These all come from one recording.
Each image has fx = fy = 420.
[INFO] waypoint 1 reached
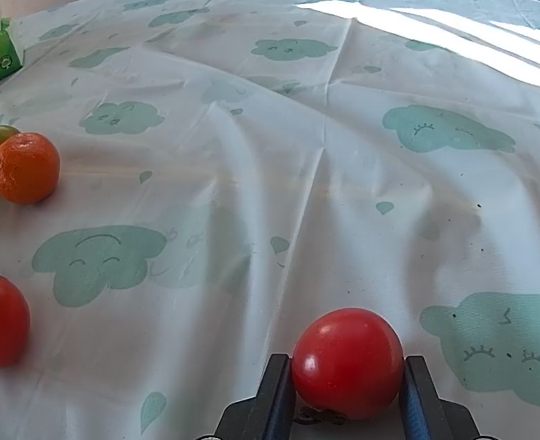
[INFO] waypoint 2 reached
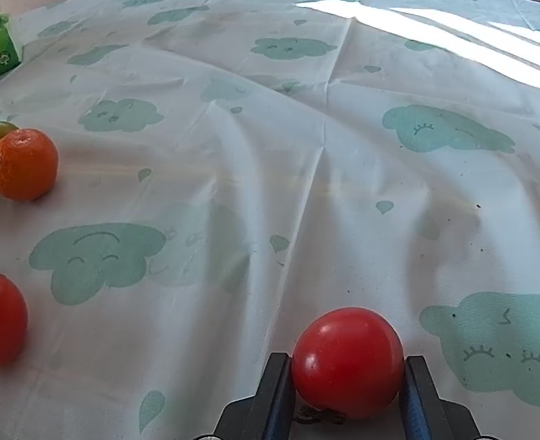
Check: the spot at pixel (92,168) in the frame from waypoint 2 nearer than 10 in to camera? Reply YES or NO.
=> YES
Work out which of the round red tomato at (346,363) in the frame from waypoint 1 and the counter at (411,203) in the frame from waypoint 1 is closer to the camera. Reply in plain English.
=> Comparing the round red tomato at (346,363) in the frame from waypoint 1 with the counter at (411,203) in the frame from waypoint 1, the nearer to the camera is the round red tomato.
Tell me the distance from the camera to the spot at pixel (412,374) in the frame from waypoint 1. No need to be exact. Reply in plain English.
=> From where the picture was taken, the spot at pixel (412,374) in the frame from waypoint 1 is about 4 in away.
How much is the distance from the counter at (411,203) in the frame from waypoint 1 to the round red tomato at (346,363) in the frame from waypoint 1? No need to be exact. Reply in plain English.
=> The 3D distance between the counter at (411,203) in the frame from waypoint 1 and the round red tomato at (346,363) in the frame from waypoint 1 comes to 4 in.
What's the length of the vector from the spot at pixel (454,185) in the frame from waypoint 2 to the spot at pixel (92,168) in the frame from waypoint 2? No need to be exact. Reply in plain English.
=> The vector from the spot at pixel (454,185) in the frame from waypoint 2 to the spot at pixel (92,168) in the frame from waypoint 2 has a length of 7 in.
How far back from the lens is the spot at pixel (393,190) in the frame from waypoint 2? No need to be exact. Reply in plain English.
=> The camera sees the spot at pixel (393,190) in the frame from waypoint 2 at a depth of 7 in.
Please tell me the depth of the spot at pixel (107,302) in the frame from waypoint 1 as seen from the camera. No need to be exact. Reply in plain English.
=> Looking through the camera, the spot at pixel (107,302) in the frame from waypoint 1 is about 6 in away.
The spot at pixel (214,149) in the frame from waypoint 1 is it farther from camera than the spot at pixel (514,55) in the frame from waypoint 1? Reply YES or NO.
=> NO
